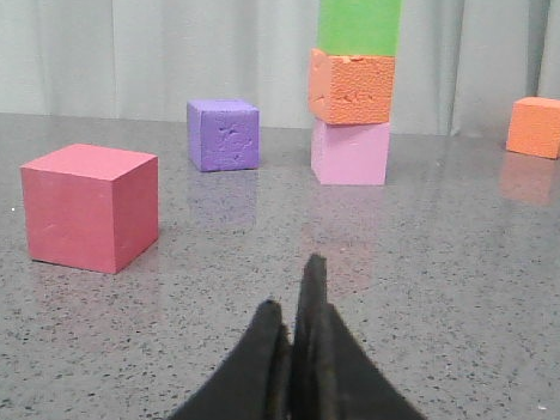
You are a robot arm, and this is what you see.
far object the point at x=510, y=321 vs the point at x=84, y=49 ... the point at x=84, y=49
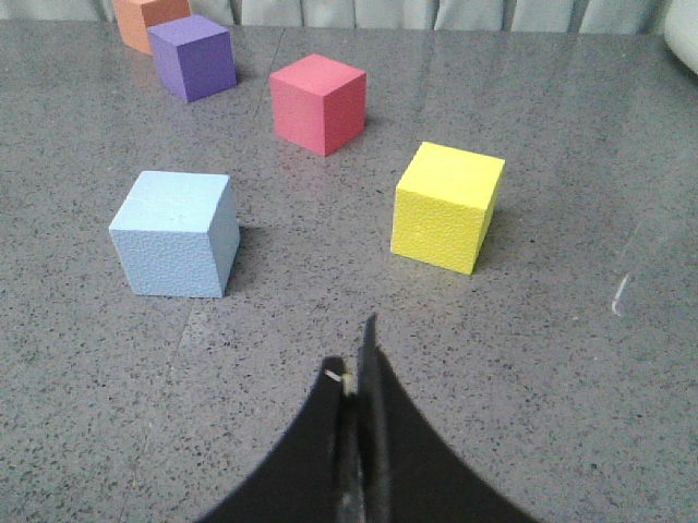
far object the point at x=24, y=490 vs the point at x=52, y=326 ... the point at x=52, y=326
